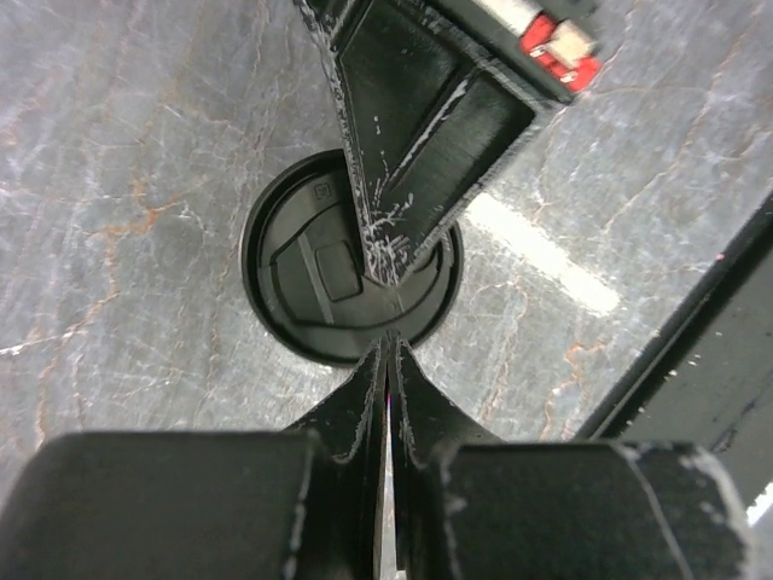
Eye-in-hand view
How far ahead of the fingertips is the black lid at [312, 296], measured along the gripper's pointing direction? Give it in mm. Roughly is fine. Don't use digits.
thirty millimetres
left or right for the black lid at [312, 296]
left
